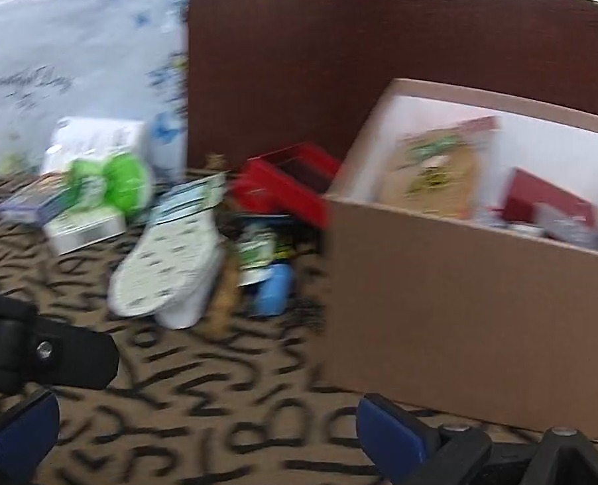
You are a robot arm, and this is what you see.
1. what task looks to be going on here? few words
Probably packing or sorting small items
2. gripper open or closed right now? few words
Open, jaws wide apart
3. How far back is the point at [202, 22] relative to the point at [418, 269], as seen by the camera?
21.7cm
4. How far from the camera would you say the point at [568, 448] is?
8.3cm
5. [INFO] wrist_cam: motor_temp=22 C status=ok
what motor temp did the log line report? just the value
22 C
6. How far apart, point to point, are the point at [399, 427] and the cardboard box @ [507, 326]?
13.7cm
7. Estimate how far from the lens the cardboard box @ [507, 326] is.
21.8cm
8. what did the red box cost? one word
Unknown
